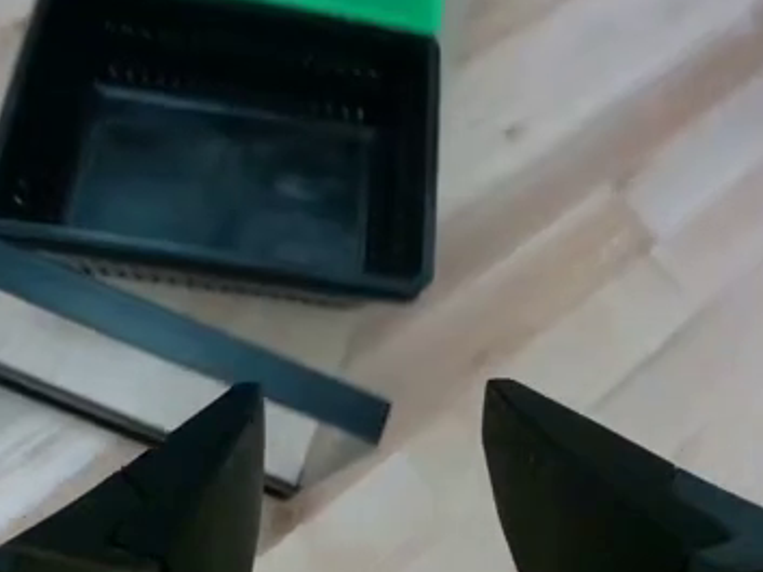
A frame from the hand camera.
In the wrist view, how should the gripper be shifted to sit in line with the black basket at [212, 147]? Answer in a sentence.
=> To center the black basket at [212, 147] on the tool axis, the gripper moves 0.054 meters left and 0.009 meters up.
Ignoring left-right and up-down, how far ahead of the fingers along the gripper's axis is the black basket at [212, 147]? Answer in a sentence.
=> Counting only the direction the gripper points, the black basket at [212, 147] is ahead of the jaw tips by 0.221 meters.
